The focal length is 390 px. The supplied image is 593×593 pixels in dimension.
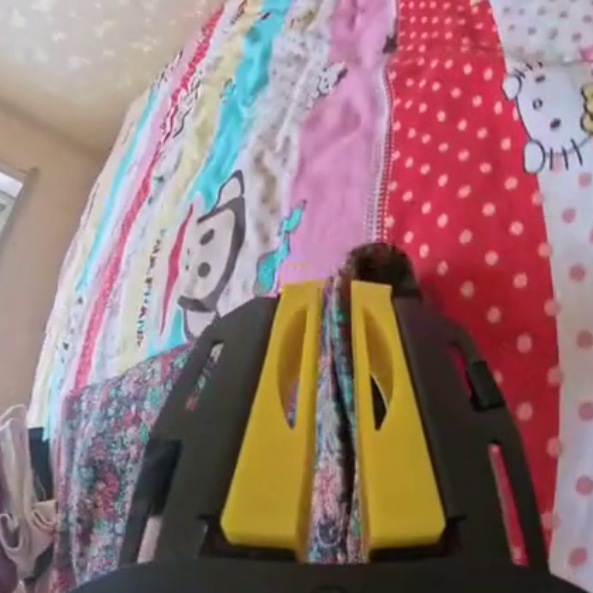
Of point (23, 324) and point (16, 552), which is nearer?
point (16, 552)

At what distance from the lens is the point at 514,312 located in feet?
0.589

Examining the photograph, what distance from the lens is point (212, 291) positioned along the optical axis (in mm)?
412

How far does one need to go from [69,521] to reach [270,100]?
2.103 feet

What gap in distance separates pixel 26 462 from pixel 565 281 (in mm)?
951

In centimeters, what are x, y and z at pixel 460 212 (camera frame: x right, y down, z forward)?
(9.8, -5.1, 22.2)

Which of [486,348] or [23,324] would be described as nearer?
[486,348]

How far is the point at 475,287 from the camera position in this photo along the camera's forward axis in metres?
0.200

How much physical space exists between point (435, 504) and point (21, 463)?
0.923 meters

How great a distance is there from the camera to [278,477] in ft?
0.221

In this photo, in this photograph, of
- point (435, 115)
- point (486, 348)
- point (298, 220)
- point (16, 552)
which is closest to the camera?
point (486, 348)

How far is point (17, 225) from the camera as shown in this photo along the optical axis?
4.969ft

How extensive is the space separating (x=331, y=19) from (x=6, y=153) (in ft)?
5.680

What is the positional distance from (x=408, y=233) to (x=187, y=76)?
3.092 ft

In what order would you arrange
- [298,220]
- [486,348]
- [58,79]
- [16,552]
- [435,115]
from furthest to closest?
[58,79]
[16,552]
[298,220]
[435,115]
[486,348]

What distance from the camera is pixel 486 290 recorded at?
195mm

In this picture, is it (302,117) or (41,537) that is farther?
(41,537)

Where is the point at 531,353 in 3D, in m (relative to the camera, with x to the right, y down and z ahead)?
(0.111, 0.027, 0.167)

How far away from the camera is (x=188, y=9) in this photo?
1.082 m

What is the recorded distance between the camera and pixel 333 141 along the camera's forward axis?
36.3 centimetres

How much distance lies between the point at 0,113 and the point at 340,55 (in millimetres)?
1881

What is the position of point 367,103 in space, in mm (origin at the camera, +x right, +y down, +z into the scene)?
(65, -183, 347)

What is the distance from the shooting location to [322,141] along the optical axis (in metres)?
0.378
